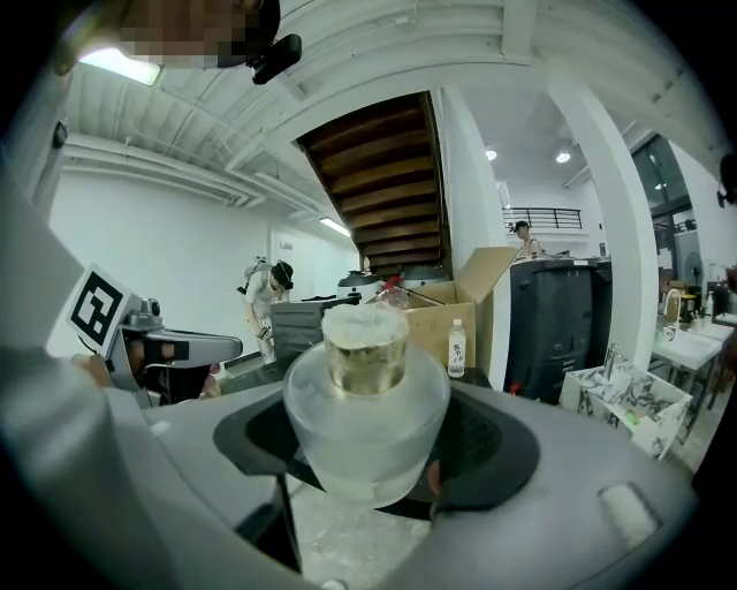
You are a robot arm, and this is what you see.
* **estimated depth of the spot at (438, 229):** 209.3 cm.
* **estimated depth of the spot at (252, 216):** 221.1 cm.
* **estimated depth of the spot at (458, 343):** 59.2 cm.
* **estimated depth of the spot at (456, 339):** 60.1 cm.
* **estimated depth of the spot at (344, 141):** 137.1 cm.
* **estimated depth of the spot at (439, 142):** 149.1 cm.
